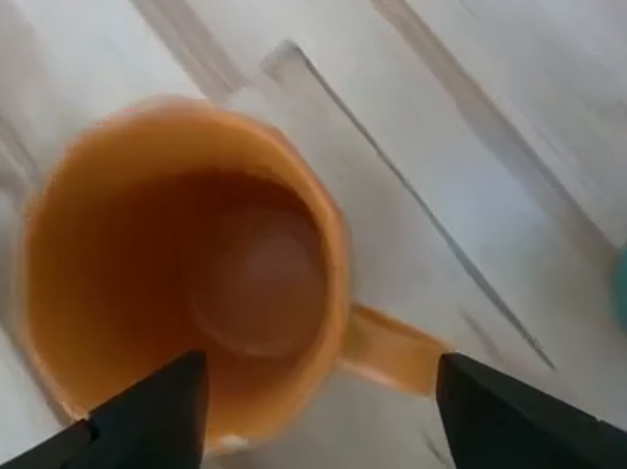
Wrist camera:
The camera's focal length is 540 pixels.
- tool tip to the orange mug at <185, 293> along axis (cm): 11
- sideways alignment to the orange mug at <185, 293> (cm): left by 5
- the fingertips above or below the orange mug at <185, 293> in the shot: below
